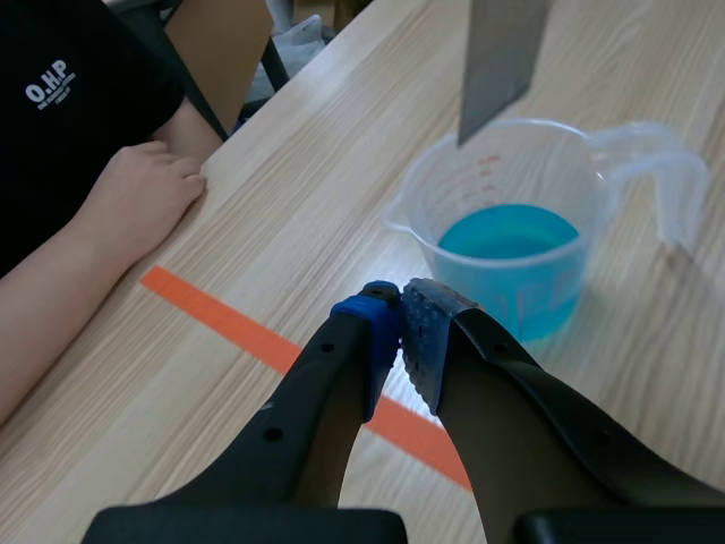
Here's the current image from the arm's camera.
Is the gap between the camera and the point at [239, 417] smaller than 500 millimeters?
Yes.
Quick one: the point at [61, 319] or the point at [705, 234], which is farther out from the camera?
Out of the point at [705, 234] and the point at [61, 319], the one further from the camera is the point at [61, 319].
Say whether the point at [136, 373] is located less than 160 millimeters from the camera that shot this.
No.
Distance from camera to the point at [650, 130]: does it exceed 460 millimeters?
No.
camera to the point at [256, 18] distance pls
From the lens, the point at [256, 18] is about 1366 millimeters away.
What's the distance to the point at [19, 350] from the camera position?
In this image, the depth of the point at [19, 350] is roughly 307 millimeters.
